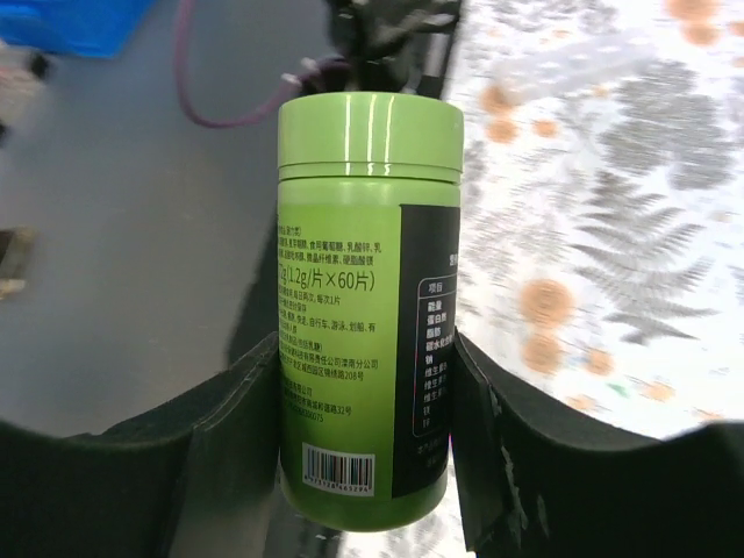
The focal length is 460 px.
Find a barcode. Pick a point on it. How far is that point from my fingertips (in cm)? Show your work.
Where the fingertips would meet: pixel (368, 343), depth ≈ 14.9 cm
Barcode: pixel (331, 471), depth ≈ 11.2 cm
Ahead = object depth - fingertip depth = 11.2 - 14.9 = -3.7 cm
Right of the fingertips ≈ -0.9 cm
Down from the fingertips ≈ 2.7 cm
Total distance = √(ahead² + right² + down²) = √((-3.7)² + (-0.9)² + 2.7²) = 4.7 cm
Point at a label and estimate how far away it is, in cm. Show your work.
Location: (367, 273)
Edge pixels: (366, 496), (368, 206)
Span in the image = √((368 - 366)² + (496 - 206)²) = 290 px
Physical span ≈ 7.0 cm
Depth = focal length × physical span / span in the image = 460 × 7.0 / 290 = 11.1 cm
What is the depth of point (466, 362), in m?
0.12
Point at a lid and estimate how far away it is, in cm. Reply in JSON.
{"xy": [355, 127], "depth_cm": 9.9}
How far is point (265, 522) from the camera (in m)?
0.12
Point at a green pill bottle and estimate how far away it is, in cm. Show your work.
Location: (370, 162)
Edge pixels: (365, 530), (371, 92)
Span in the image = √((371 - 365)² + (530 - 92)²) = 438 px
Physical span ≈ 10.4 cm
Depth = focal length × physical span / span in the image = 460 × 10.4 / 438 = 10.9 cm
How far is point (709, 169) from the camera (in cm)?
37.7
